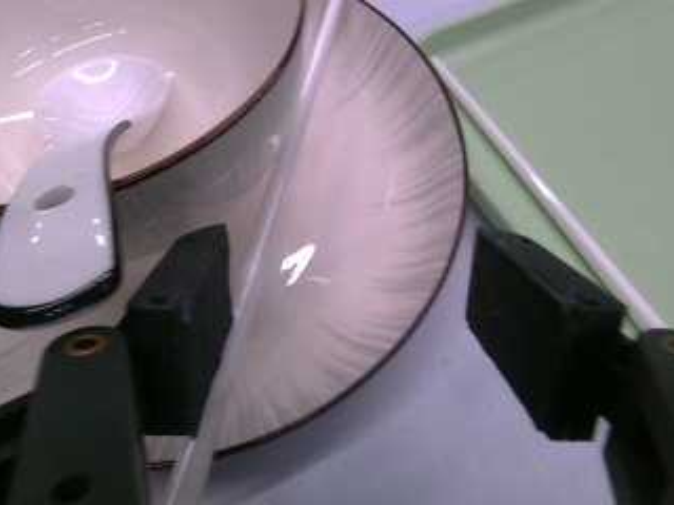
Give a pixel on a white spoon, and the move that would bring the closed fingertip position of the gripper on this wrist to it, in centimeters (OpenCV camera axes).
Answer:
(64, 211), offset (-4.8, -0.9, -3.9)

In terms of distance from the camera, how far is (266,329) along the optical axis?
142 mm

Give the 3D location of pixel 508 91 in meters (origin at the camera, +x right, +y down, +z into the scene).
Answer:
(0.070, -0.067, 0.194)

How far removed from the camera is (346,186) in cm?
16.3

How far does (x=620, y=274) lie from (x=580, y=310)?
0.110 m

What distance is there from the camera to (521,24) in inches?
8.18

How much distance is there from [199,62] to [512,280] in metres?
0.128

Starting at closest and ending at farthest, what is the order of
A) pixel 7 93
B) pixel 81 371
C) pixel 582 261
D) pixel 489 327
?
1. pixel 81 371
2. pixel 489 327
3. pixel 7 93
4. pixel 582 261

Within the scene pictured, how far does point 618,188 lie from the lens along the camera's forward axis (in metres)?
0.177

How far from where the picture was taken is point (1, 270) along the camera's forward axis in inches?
2.52

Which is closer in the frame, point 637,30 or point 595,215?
point 595,215

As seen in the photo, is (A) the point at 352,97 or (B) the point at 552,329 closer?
(B) the point at 552,329

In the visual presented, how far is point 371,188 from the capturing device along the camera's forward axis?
0.160 meters

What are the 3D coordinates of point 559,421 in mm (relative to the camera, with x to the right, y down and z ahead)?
(35, 27, 75)

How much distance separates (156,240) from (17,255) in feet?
0.140

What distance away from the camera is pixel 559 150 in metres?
0.182

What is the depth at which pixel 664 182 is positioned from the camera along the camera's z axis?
0.179 m

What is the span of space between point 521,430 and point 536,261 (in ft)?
0.261
